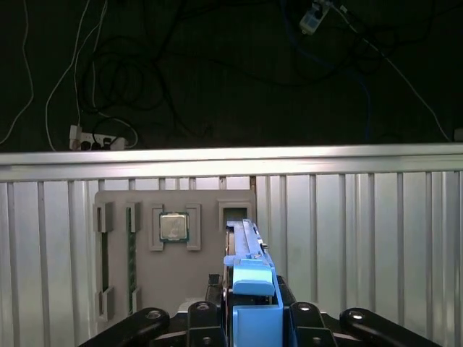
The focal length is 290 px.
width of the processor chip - 3 cm
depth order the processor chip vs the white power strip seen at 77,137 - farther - The white power strip
